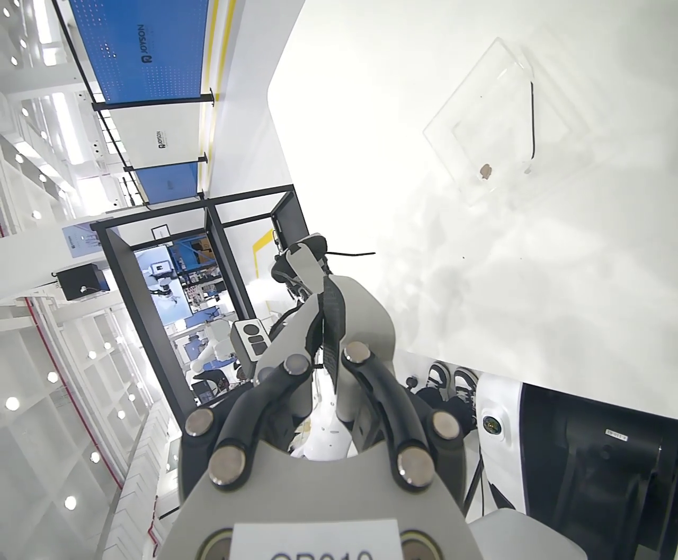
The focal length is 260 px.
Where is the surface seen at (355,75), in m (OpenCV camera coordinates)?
(0.037, -0.299, 0.356)

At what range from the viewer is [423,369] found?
1249mm

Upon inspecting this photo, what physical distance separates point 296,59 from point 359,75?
0.207 m

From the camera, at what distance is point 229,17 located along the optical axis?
76.77 inches

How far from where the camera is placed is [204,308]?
13.976 ft

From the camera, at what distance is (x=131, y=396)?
15.503 ft

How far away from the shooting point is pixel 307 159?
0.548 meters

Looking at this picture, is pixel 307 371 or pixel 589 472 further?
pixel 589 472

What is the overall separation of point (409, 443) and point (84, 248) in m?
4.472

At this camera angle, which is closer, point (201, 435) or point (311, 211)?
point (201, 435)

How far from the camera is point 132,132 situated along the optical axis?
9.844 feet

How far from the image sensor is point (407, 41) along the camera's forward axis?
27.0cm

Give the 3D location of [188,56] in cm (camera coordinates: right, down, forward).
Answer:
(-135.7, -214.4, 226.2)

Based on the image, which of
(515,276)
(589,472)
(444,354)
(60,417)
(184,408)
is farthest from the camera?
(60,417)

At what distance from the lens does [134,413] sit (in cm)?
461.1

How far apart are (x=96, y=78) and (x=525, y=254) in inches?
139.46

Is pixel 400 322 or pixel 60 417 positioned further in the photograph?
pixel 60 417

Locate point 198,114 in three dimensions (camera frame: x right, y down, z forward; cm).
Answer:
(-166.4, -209.1, 310.2)

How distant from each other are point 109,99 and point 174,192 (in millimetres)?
2061

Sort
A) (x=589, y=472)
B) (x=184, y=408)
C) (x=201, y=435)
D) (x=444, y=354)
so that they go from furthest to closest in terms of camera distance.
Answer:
(x=184, y=408) → (x=589, y=472) → (x=444, y=354) → (x=201, y=435)

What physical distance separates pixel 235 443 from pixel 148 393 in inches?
257.57

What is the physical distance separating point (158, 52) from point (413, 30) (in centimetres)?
306.3

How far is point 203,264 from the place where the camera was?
4165 mm
